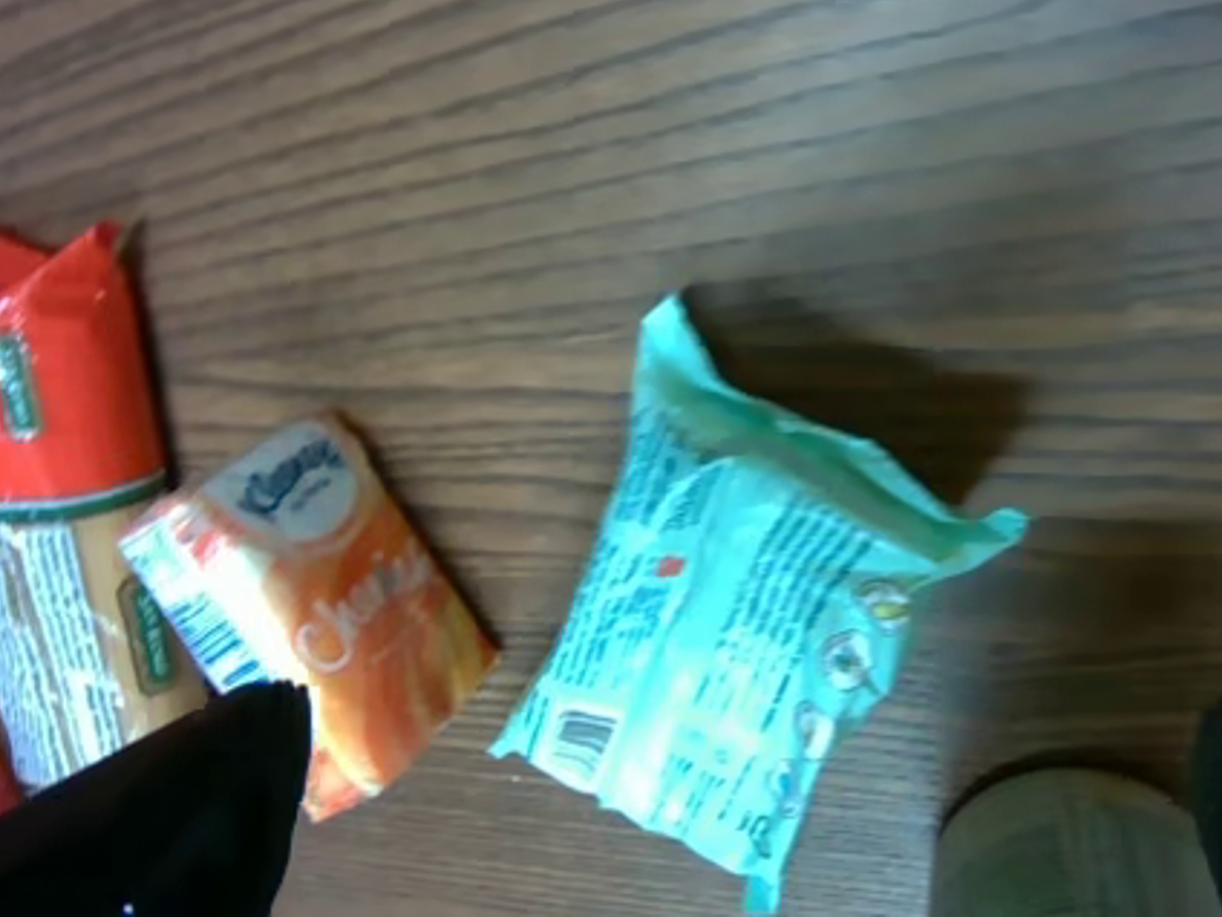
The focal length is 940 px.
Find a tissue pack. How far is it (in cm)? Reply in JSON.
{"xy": [309, 612], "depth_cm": 19.0}
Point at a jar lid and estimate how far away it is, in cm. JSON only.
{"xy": [1076, 846], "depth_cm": 18.0}
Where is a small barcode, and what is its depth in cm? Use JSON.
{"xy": [580, 739], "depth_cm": 21.1}
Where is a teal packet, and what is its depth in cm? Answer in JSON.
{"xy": [759, 598], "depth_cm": 19.0}
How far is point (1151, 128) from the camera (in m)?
0.169
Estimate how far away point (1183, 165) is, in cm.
17.0
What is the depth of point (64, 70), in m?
0.220
